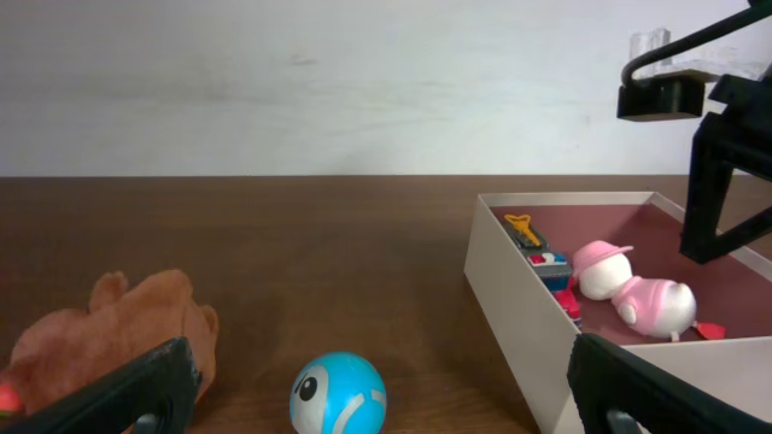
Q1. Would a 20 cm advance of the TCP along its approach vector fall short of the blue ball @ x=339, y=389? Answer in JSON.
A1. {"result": false}

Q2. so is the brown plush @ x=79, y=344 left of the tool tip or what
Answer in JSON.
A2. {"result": true}

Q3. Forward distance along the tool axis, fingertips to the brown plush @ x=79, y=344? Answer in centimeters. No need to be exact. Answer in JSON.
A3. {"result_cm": 10}

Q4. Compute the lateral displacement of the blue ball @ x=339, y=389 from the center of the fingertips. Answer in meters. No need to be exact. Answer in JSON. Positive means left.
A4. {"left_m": 0.03}

